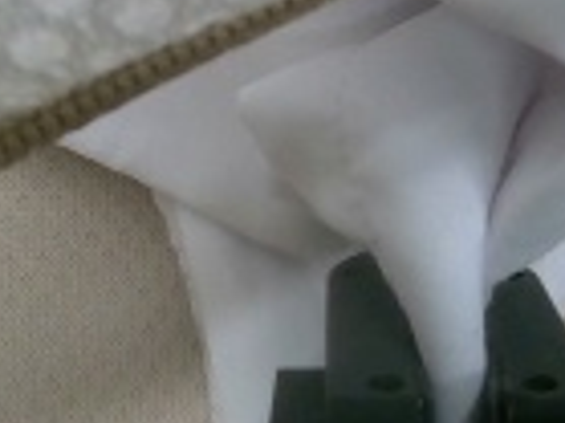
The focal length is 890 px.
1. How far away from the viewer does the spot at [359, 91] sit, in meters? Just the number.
0.091
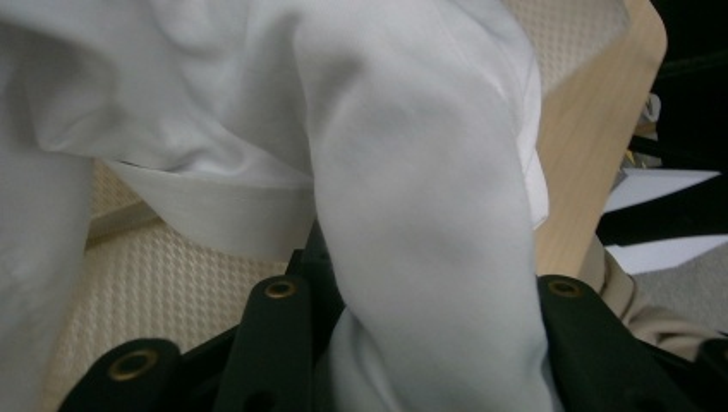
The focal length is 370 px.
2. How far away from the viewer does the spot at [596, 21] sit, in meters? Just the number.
0.286
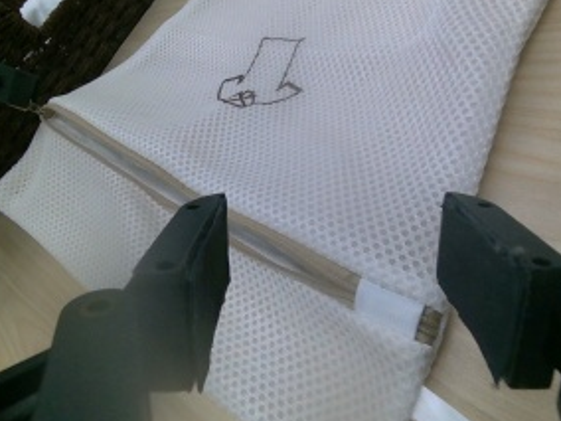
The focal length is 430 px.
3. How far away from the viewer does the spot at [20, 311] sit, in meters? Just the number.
0.312
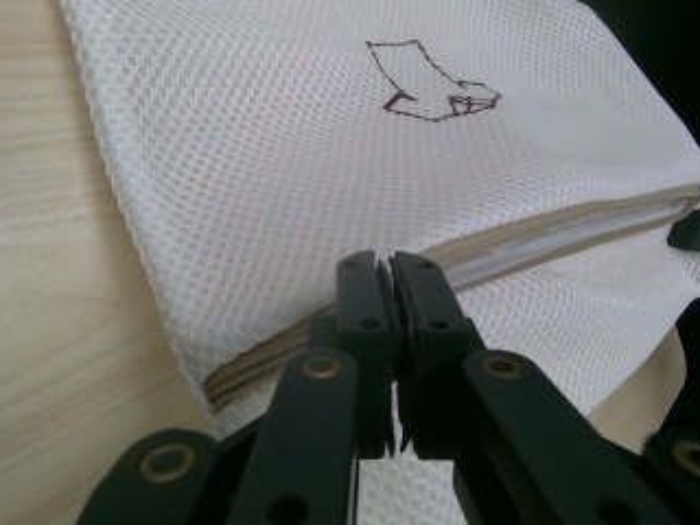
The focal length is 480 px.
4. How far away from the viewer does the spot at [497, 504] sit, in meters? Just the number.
0.066
